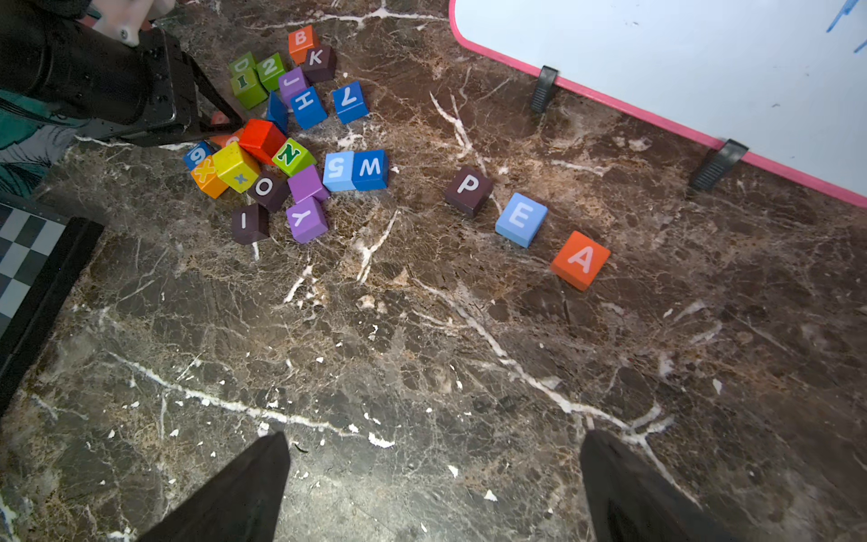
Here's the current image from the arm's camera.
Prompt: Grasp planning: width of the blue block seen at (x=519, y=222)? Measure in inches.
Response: 1.2 inches

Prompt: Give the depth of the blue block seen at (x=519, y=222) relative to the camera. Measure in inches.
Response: 9.4 inches

